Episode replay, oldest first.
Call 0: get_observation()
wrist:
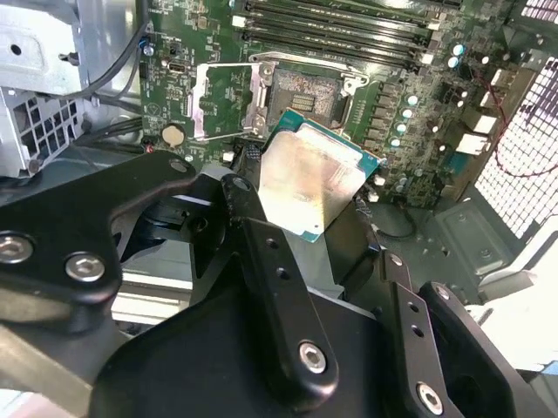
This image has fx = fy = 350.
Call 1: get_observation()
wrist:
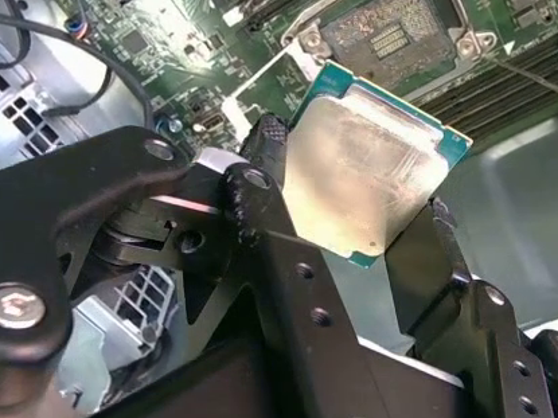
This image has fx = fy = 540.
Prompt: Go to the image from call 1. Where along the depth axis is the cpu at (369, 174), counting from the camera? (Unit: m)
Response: 0.141

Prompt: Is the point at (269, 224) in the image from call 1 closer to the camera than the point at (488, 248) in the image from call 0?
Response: Yes.

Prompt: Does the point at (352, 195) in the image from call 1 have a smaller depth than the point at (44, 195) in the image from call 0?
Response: No.

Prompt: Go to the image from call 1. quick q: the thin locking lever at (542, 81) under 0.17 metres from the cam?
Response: No.

